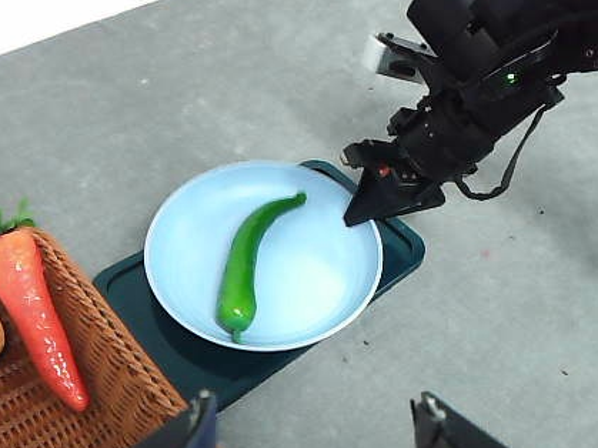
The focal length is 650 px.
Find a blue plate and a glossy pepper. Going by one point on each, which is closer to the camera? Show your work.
Blue plate: at (317, 266), depth ≈ 57.3 cm
Glossy pepper: at (236, 313), depth ≈ 50.6 cm
Compare the depths: 50.6 < 57.3
Closer to the camera: glossy pepper
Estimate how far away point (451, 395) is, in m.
0.508
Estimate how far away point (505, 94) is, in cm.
45.0
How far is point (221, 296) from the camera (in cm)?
52.2
